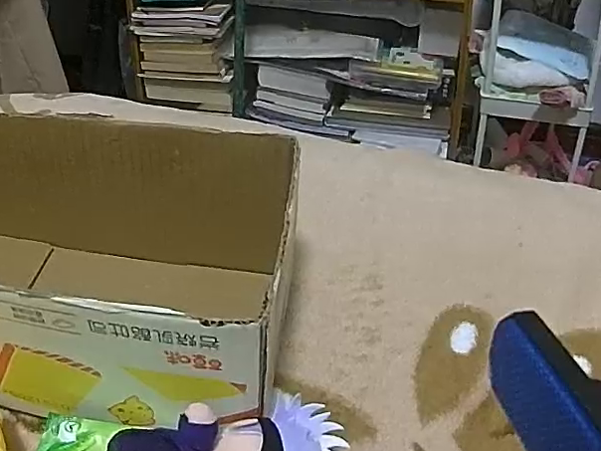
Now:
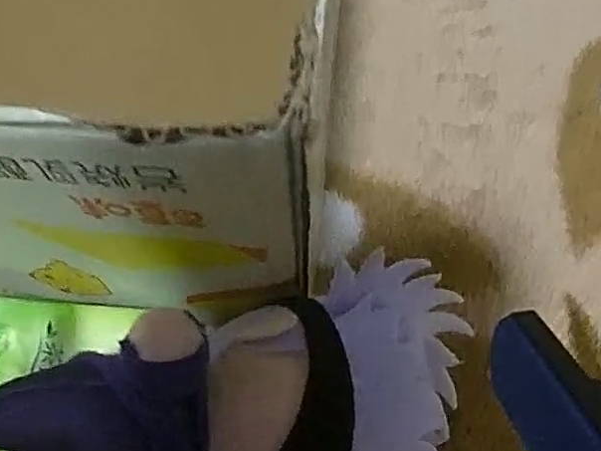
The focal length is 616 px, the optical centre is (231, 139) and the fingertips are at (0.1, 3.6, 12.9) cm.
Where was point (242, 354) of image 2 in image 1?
[231, 433]
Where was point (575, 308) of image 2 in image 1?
[419, 450]
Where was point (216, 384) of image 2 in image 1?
[218, 446]
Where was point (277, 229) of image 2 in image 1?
[252, 376]
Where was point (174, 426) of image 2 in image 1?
out of view
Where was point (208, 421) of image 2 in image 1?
out of view
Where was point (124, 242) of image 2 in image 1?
[174, 380]
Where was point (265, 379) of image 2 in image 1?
[241, 445]
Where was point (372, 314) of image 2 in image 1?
[293, 426]
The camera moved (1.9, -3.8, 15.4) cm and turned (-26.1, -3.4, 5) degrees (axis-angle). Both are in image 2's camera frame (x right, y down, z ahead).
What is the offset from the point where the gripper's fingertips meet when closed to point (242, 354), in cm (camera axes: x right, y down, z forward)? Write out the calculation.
In image 1: (231, 433)
Lens distortion: too large to triangulate
Estimated depth ~ 12.0 cm
Right of the camera ~ 0.2 cm
Down from the camera ~ 4.4 cm
From the fingertips = (right, down, depth) - fingertips = (0.2, 4.4, 12.0) - (0.1, 3.6, 12.9) = (0.1, 0.8, -0.9) cm
Is that point where the fingertips would close? yes
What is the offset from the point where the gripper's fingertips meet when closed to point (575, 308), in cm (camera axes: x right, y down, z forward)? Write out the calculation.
In image 1: (419, 450)
Lens distortion: too large to triangulate
Estimated depth ~ 16.3 cm
Right of the camera ~ 10.6 cm
Down from the camera ~ 5.2 cm
From the fingertips = (right, down, depth) - fingertips = (10.6, 5.2, 16.3) - (0.1, 3.6, 12.9) = (10.5, 1.6, 3.4) cm
Is that point where the fingertips would close? no
